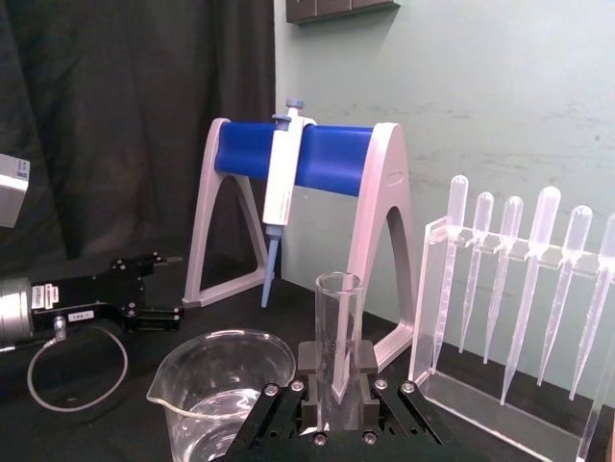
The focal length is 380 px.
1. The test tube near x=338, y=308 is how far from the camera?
roughly 5.3in
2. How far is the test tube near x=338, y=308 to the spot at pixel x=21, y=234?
roughly 29.7in
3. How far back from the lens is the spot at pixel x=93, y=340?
roughly 19.0in
